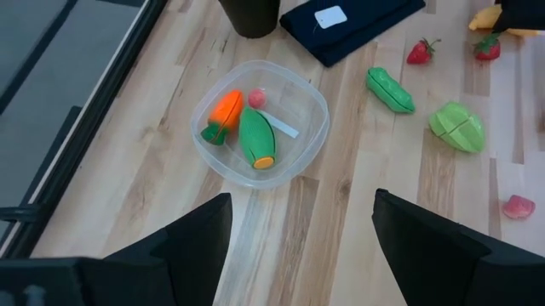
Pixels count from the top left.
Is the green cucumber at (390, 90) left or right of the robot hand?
right

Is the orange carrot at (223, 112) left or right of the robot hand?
left

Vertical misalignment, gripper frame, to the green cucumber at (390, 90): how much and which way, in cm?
0.8cm up

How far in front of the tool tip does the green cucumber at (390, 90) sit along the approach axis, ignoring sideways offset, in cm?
31.5cm

